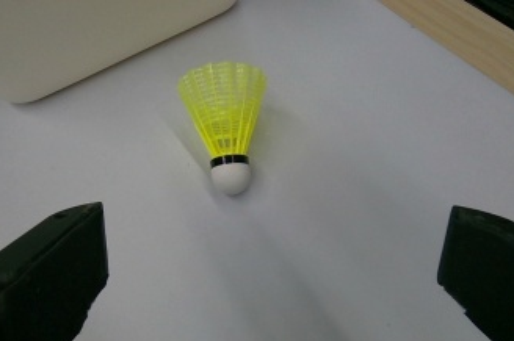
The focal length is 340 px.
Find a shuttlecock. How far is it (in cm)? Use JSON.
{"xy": [226, 127], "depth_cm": 22.5}
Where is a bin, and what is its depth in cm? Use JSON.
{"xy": [65, 38], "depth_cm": 25.1}
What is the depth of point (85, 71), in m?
0.28
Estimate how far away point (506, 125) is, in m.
0.26
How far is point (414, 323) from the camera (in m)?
0.20
